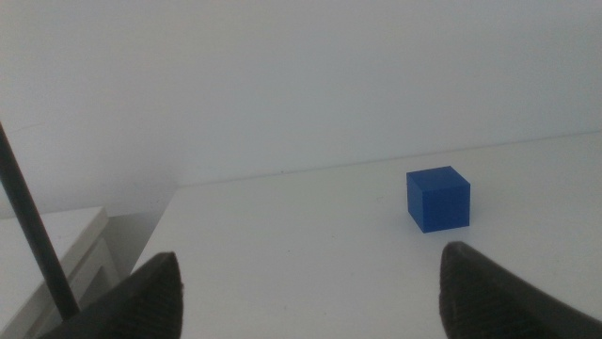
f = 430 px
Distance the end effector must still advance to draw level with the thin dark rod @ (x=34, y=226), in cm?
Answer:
23.9
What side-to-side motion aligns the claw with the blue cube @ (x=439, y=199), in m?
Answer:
0.135 right
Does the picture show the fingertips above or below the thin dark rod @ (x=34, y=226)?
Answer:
below
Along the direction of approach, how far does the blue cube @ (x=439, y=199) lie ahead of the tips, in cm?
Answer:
28.5
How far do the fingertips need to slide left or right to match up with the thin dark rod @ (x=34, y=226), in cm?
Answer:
24.2 left
